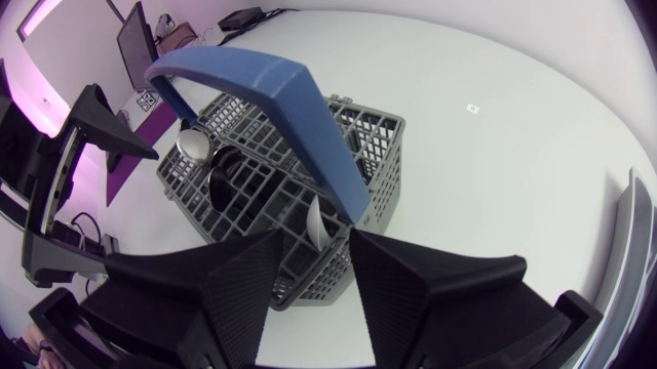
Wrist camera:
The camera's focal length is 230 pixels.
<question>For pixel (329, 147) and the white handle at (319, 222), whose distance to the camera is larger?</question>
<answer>The white handle at (319, 222).</answer>
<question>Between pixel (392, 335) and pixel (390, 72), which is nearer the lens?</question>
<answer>Pixel (392, 335).</answer>
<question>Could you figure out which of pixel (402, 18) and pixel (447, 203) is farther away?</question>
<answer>Pixel (402, 18).</answer>
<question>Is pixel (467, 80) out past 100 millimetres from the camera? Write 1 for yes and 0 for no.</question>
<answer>1</answer>
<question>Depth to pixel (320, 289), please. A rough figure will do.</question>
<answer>150 millimetres.</answer>
